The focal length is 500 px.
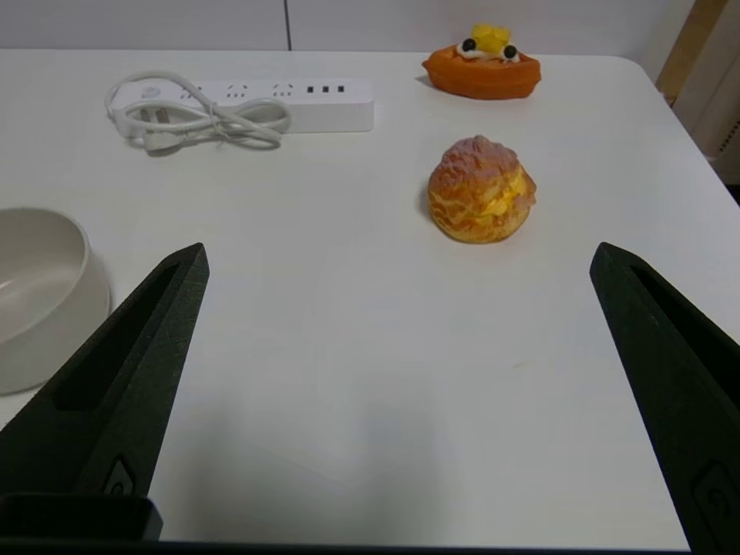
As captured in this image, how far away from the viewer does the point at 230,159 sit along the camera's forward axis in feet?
1.468

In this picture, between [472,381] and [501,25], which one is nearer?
[472,381]

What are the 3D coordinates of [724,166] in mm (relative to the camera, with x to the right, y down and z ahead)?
(1061, -332, 1532)

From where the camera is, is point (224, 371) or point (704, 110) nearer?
point (224, 371)

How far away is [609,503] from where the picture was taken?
0.252 m

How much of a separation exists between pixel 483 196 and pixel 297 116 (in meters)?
0.208

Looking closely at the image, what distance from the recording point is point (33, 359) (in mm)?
263

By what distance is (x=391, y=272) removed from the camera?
35.8 cm

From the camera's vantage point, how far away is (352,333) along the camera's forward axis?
320 millimetres

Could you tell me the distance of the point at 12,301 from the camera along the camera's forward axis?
323 mm

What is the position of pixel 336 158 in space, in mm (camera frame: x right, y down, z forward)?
(-31, -107, 454)

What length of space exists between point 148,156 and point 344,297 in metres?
0.245

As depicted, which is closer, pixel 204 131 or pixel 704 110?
pixel 204 131

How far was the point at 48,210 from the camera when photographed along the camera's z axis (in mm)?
308

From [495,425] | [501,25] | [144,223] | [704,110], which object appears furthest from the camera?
[704,110]

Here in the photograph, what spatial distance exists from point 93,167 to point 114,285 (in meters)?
0.154

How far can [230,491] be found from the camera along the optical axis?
24.8 centimetres

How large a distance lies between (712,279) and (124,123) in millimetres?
487

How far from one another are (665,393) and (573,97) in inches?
20.32

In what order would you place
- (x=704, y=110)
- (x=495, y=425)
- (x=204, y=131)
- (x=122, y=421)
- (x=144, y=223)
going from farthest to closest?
(x=704, y=110) > (x=204, y=131) > (x=144, y=223) > (x=495, y=425) > (x=122, y=421)

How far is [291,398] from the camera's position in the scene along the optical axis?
0.286 meters

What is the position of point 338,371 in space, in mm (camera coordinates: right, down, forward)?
(-19, 56, 300)

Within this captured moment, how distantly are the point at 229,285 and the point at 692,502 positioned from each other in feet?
0.990
